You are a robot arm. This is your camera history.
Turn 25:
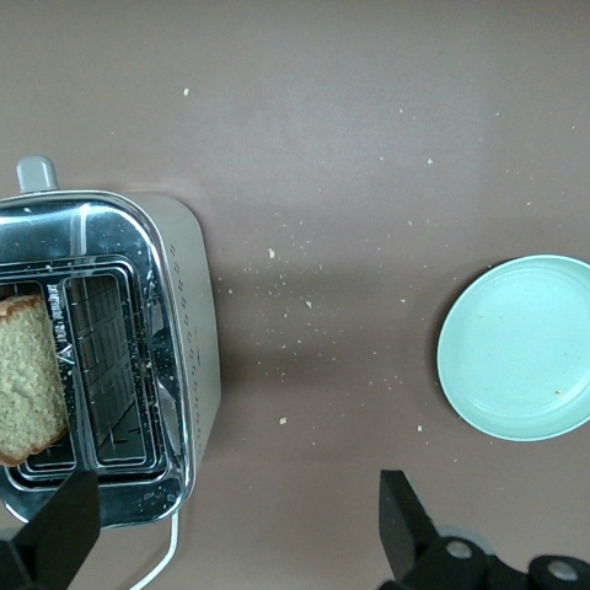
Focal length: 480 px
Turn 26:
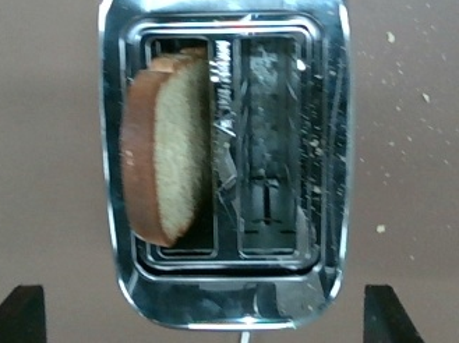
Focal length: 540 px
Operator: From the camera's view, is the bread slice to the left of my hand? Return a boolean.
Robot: True
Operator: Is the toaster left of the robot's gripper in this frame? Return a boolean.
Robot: False
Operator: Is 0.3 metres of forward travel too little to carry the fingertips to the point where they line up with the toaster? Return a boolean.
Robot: False
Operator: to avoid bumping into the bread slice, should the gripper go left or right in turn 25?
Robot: Right
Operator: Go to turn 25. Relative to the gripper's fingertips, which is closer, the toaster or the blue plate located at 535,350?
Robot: The toaster
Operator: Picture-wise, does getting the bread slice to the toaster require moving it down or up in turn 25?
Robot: Up
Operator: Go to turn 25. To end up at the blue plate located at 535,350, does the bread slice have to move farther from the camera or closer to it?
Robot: Farther
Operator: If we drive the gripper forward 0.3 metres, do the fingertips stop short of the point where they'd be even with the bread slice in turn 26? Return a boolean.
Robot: False
